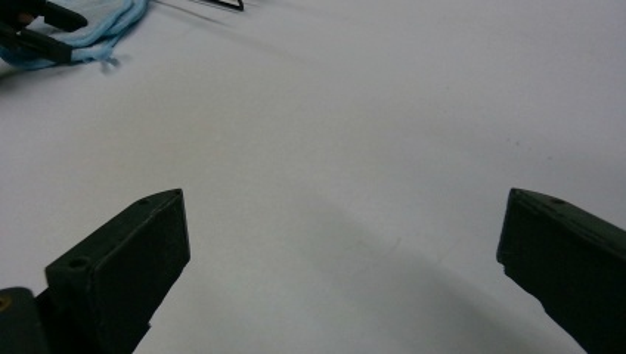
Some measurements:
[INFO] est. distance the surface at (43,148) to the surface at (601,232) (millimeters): 340
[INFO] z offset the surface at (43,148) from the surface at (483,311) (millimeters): 142
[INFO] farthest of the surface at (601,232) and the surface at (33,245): surface at (33,245)
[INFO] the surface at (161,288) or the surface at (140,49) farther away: surface at (140,49)
